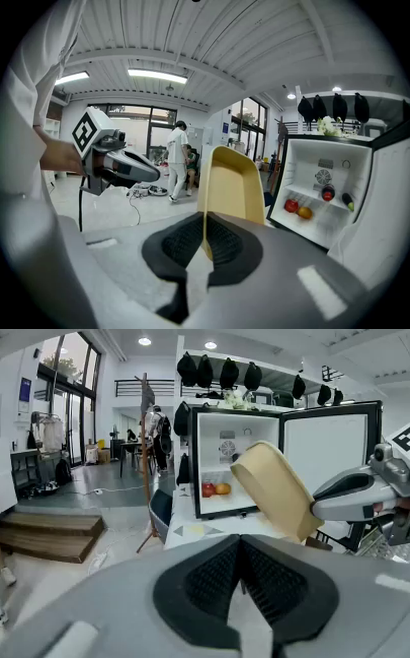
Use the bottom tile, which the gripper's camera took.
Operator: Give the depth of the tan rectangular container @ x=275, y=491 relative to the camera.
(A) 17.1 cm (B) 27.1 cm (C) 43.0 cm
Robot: A
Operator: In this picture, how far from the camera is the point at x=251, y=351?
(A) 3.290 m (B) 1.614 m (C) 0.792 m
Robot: A
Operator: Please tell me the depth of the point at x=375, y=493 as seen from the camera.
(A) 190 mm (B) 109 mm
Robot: B
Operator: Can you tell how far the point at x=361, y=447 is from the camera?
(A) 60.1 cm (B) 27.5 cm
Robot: B
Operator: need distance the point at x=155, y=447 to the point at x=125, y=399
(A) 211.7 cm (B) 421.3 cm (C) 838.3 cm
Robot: B
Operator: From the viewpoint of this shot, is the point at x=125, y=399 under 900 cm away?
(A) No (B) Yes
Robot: B
